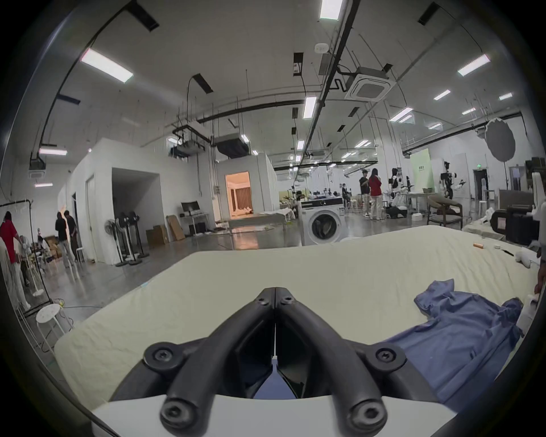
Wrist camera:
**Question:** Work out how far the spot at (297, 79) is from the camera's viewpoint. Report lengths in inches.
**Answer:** 173.9 inches

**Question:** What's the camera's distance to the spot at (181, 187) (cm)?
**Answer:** 565.4 centimeters

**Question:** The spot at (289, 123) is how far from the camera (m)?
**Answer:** 8.015 meters

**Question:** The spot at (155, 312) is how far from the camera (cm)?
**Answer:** 38.3 centimeters

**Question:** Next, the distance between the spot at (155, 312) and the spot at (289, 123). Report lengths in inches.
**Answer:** 377.6 inches

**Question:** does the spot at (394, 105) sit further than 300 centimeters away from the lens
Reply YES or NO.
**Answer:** YES

